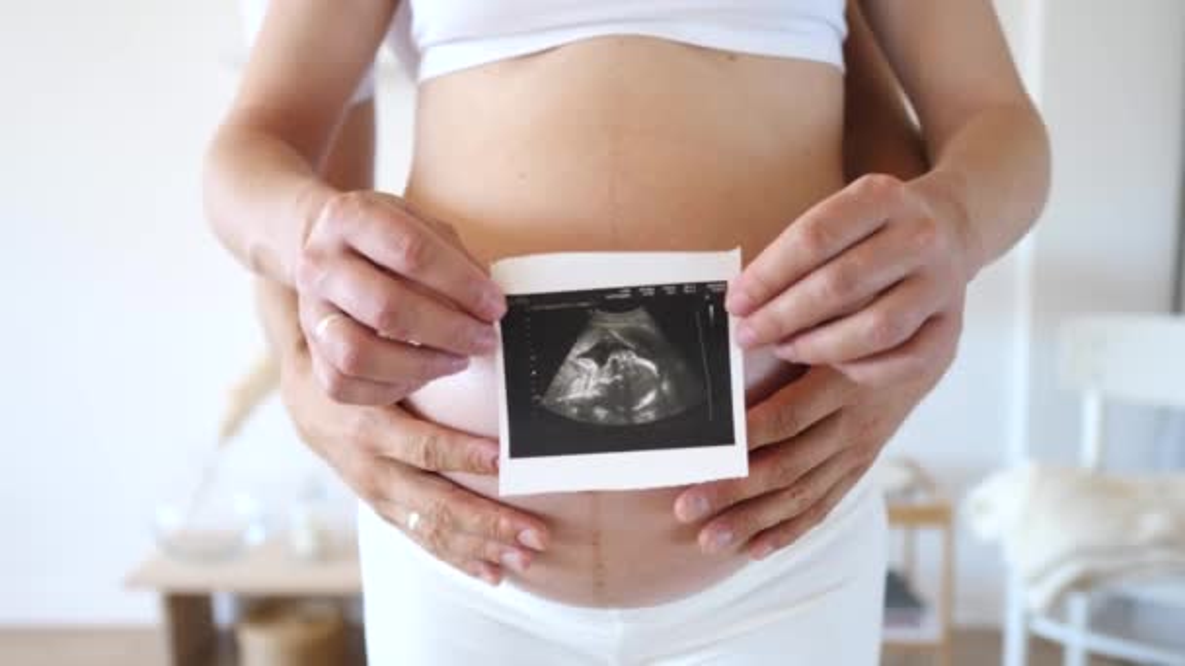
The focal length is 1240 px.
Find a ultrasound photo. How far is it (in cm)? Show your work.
Location: (618, 372)
Edge pixels: (499, 398), (737, 347)
Size in the image = sqrt((737 - 499)^2 + (398 - 347)^2) = 243 px
Physical size ≈ 11.0 cm
Distance from the camera = focal length * physical size / size in the image = 1240 * 11.0 / 243 = 56.1 cm
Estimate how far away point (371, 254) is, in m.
0.501
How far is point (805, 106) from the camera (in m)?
0.655
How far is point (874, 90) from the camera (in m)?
0.766
